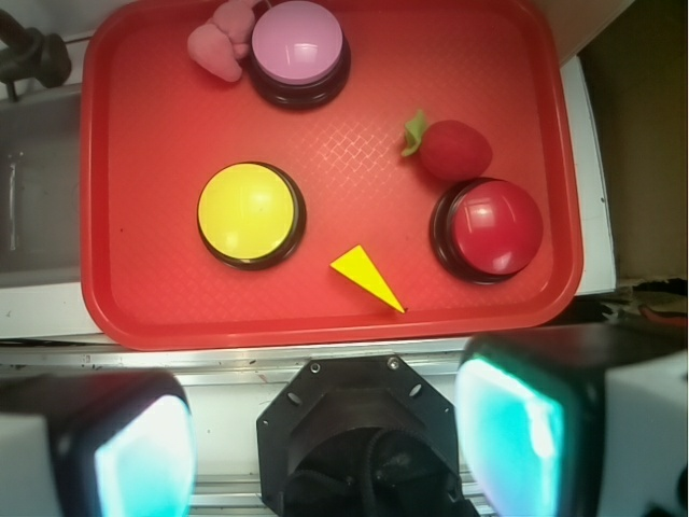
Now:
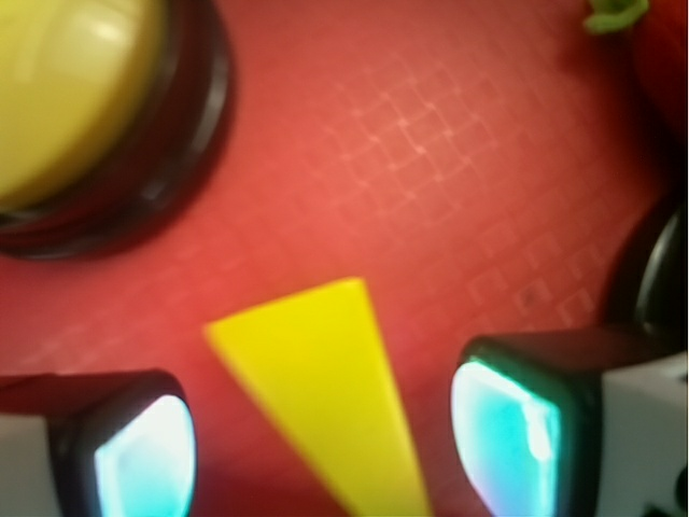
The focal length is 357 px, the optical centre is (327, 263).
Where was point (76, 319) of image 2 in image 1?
[279, 286]
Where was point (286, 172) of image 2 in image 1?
[327, 226]
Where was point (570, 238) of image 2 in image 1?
[413, 220]
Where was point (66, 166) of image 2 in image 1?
[281, 243]
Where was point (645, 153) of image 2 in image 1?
[433, 185]
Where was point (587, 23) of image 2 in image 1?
[402, 153]
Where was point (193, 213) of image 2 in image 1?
[304, 246]
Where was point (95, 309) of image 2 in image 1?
[284, 282]
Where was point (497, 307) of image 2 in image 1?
[397, 246]
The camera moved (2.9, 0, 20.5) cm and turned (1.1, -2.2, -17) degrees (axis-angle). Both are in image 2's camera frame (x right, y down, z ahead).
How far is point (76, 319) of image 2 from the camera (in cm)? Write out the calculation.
Match in image 1: (279, 286)
Lens distortion: too large to triangulate
Depth by eye ~ 8.3 cm
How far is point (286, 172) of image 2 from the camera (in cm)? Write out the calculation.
Match in image 1: (327, 226)
Lens distortion: small
Without the rotation = (327, 226) rotated by (-1.1, 2.2, 17) degrees = (350, 236)
Shift in x = 350 - 286 = 64 px
Pixels from centre = 350 - 327 = 23 px
Depth = (focal length * move right - pixels from centre * move ahead) / shift = (357 * 2.9 - 23 * 20.5) / 64 = (1035.3 - 471.5) / 64 = 563.8 / 64 = 8.8 cm
